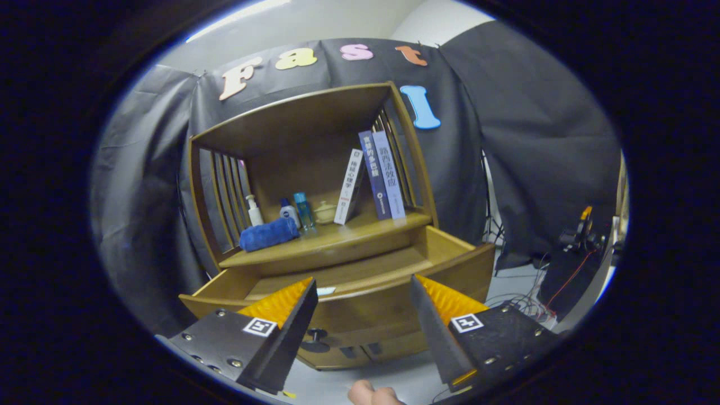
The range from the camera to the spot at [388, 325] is 20.5 cm.
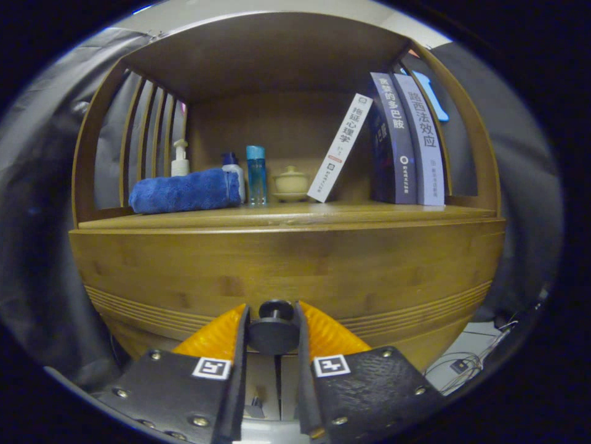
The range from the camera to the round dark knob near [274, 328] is 10.8 cm.
